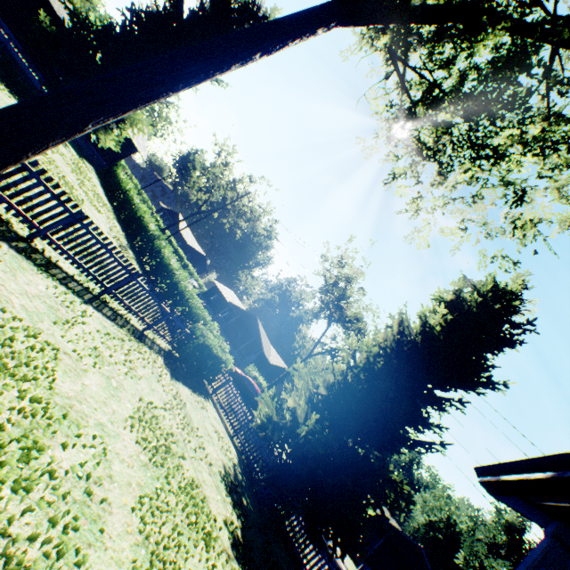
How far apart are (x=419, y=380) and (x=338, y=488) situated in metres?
5.17

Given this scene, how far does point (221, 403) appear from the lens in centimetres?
1498

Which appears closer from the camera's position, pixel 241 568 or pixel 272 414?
pixel 241 568

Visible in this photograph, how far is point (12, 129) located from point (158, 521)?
6751mm

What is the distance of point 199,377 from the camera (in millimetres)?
15234

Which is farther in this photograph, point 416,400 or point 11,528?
point 416,400

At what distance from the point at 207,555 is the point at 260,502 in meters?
6.40

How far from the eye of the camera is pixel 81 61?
18.5m

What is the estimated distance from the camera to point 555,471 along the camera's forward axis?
2260mm

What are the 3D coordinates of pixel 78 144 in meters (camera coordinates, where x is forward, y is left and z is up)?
(26.42, 19.11, 13.00)

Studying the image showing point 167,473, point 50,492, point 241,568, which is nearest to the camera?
point 50,492

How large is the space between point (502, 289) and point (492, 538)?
162 feet

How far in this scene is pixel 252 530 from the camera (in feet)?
29.4

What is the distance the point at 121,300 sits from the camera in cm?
954

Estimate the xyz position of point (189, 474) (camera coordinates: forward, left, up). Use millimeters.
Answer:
(7277, 2445, -4833)

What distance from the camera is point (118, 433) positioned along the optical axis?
5.54 m

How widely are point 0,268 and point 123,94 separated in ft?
12.7

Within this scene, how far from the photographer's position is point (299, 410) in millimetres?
10727

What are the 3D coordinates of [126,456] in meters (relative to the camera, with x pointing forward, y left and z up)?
(5.24, 2.91, -3.15)

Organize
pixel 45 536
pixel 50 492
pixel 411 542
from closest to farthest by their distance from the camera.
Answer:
pixel 45 536 < pixel 50 492 < pixel 411 542

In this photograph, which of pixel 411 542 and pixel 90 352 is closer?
pixel 90 352

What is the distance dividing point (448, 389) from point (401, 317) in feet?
12.4

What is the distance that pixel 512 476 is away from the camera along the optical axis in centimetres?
280
